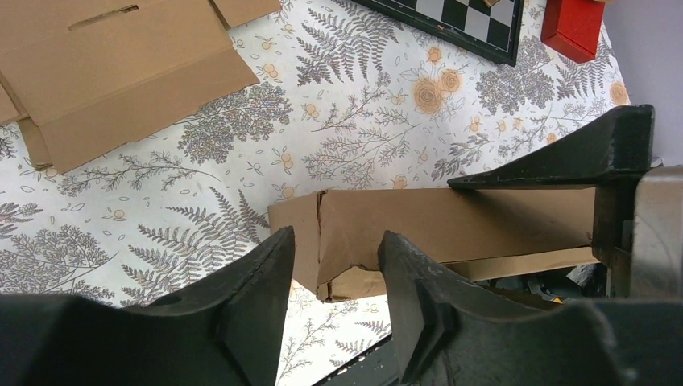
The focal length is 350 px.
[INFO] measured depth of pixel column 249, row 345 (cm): 8.3
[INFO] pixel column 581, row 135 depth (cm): 13.2
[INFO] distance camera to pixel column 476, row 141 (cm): 45.1
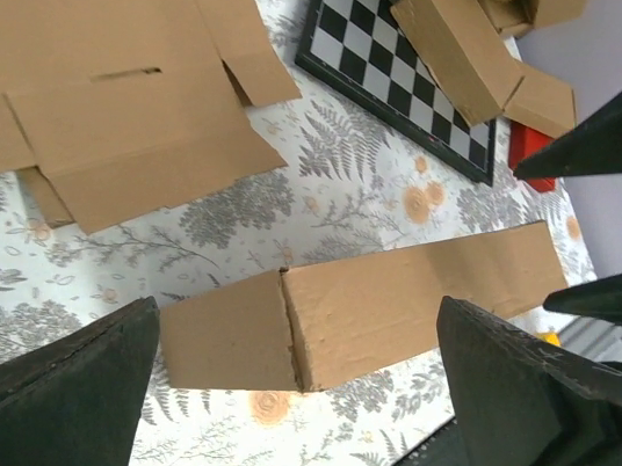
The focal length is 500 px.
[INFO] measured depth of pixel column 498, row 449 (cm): 10.3
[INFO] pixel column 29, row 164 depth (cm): 33.6
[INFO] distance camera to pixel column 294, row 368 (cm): 23.3
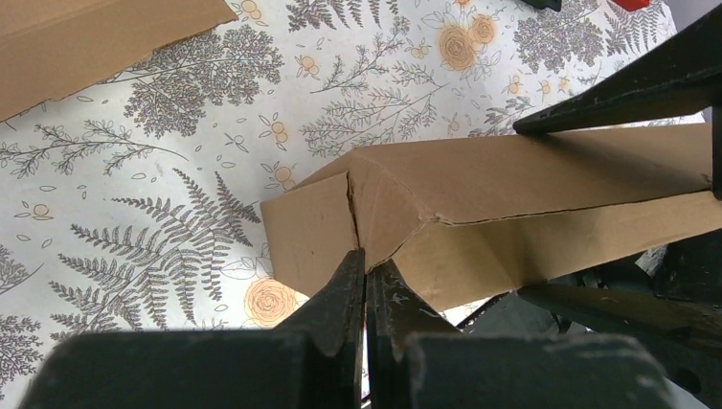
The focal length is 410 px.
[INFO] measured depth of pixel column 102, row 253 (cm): 27.7
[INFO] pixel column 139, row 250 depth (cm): 28.6
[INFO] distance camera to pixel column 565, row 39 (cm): 45.7
